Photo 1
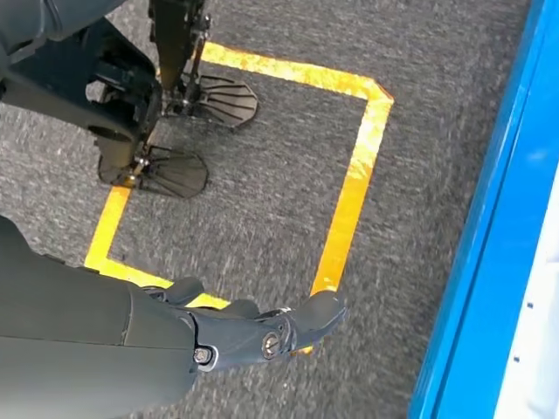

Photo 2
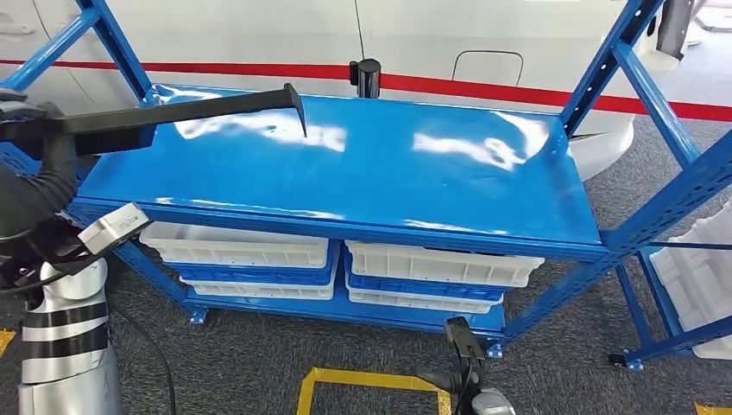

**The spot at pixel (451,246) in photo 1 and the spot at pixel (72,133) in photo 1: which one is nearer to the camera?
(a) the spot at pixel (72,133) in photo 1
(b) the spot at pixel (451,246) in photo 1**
b

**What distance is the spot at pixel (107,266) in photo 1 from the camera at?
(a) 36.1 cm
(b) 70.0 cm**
b

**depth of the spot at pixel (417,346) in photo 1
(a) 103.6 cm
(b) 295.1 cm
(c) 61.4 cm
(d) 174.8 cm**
c

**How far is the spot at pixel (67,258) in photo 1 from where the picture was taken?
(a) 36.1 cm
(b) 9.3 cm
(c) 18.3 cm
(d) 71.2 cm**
d

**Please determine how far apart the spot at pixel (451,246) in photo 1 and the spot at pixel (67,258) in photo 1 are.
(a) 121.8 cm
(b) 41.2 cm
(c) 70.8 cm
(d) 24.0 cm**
c

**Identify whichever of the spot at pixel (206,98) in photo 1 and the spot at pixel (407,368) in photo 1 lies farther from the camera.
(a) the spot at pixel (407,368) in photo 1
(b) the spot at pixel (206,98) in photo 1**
b

